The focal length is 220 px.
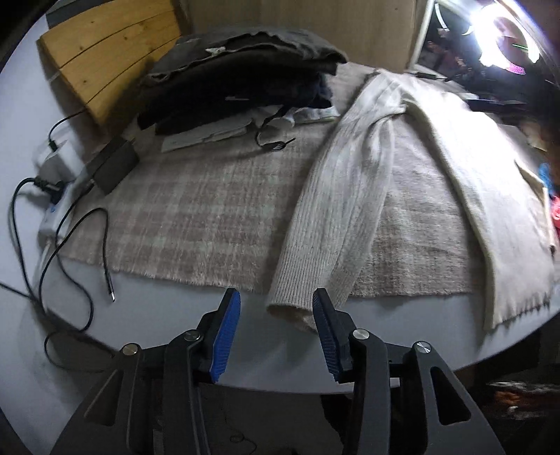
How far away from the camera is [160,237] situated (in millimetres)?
190

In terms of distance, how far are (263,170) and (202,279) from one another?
0.126 meters

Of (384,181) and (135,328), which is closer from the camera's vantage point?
(135,328)

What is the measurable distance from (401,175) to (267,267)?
0.189m

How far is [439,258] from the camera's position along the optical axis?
0.175m

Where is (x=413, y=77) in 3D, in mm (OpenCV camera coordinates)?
(404, -463, 412)

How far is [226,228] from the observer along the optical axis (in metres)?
0.193

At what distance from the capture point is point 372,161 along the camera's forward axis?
8.56 inches

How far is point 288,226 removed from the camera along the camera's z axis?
0.192 m

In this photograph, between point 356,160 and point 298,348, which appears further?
point 356,160

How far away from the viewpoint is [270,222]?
19.4cm

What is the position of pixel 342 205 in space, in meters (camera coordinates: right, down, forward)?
(0.059, -0.026, 0.189)

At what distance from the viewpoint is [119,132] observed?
0.270 meters

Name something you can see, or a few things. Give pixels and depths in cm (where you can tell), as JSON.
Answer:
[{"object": "plaid blanket", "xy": [196, 214], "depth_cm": 20.0}, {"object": "table", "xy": [168, 315], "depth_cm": 15.8}, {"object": "wooden board", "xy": [112, 53]}, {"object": "cream sweater", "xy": [490, 182]}]

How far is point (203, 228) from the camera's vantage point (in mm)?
193

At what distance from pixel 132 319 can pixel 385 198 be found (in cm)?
27.8

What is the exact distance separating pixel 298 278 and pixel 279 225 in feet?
0.183
